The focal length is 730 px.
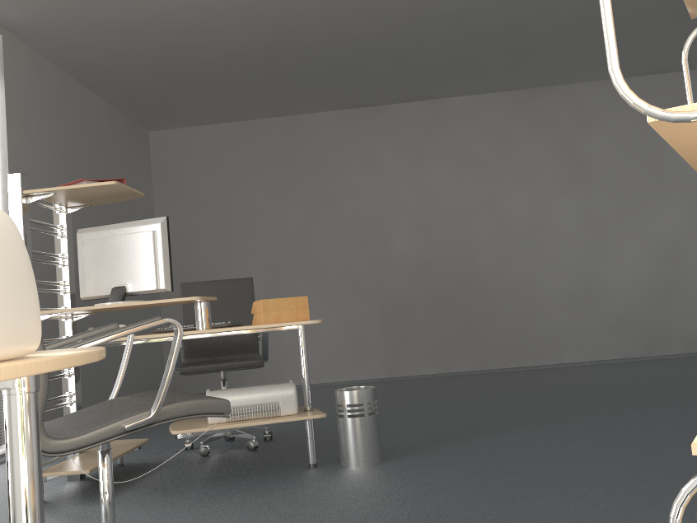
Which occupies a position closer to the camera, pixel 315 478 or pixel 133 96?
pixel 315 478

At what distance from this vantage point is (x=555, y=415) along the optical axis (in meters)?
4.63

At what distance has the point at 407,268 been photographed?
311 inches

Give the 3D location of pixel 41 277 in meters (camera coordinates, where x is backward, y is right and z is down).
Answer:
(-5.38, -2.28, 0.12)

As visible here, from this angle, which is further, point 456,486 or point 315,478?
point 315,478

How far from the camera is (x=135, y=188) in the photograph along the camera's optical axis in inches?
299

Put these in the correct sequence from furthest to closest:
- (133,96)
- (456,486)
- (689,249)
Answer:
(689,249)
(133,96)
(456,486)

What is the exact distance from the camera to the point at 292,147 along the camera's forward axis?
26.5 feet

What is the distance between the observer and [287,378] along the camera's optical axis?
7.90 meters

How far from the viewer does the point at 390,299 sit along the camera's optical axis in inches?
311

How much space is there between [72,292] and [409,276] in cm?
449

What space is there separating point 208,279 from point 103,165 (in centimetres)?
184

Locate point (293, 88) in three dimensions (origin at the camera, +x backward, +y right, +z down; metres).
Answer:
(-7.14, -0.54, -1.70)

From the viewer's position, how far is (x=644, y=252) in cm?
774

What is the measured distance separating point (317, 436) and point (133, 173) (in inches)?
163

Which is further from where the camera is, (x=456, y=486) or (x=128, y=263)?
(x=128, y=263)

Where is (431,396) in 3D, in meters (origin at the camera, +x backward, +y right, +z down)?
(-6.13, 0.69, 1.12)

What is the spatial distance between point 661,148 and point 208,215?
4921 mm

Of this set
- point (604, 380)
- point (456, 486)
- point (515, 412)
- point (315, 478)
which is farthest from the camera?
point (604, 380)

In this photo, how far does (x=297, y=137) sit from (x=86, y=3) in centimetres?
344

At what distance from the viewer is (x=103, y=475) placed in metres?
2.13

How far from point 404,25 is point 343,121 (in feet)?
7.57

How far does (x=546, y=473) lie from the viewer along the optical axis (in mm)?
3151
